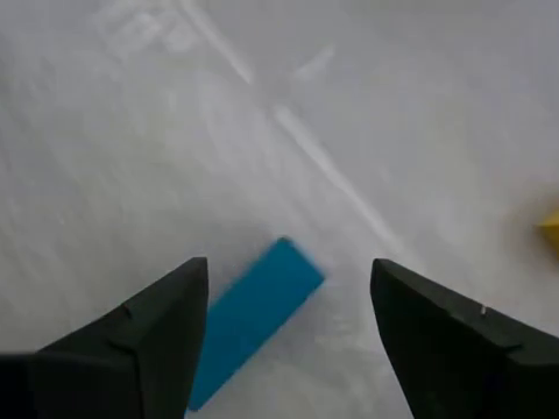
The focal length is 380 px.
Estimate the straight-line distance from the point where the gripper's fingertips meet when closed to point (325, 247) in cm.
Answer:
6.4

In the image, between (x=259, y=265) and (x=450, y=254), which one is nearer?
(x=259, y=265)

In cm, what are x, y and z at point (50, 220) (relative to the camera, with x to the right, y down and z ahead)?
(-10.0, 0.5, 15.9)

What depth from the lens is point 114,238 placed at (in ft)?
0.531

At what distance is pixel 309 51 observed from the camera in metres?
0.180

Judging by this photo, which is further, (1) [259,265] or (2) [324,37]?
(2) [324,37]

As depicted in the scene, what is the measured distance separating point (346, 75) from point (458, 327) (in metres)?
0.140

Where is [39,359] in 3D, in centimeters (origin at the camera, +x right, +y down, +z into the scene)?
(-2.3, 1.4, 3.5)

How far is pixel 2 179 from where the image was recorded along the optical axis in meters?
0.159

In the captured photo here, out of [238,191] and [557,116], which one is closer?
[238,191]

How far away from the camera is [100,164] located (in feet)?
0.539

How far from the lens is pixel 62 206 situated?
6.32 inches

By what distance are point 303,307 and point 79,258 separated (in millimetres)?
100

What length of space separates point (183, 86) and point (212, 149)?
32 millimetres

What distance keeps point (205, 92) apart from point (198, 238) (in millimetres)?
67

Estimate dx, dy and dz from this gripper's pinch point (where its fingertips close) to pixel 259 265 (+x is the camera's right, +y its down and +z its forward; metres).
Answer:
(-0.012, 0.004, 0.043)

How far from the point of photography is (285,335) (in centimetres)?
16.6

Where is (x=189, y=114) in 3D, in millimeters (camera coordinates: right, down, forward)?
(-41, -43, 171)

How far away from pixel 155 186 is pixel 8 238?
0.067 metres

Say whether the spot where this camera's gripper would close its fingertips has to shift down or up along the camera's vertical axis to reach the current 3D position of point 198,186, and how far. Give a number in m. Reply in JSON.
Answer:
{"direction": "up", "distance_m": 0.029}

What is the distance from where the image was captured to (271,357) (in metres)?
0.164

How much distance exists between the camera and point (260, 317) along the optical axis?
0.150m

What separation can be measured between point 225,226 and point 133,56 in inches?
3.51

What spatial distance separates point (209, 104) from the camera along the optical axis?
17.2 centimetres

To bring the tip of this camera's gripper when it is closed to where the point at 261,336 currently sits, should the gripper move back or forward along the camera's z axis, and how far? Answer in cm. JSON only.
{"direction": "forward", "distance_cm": 4.0}
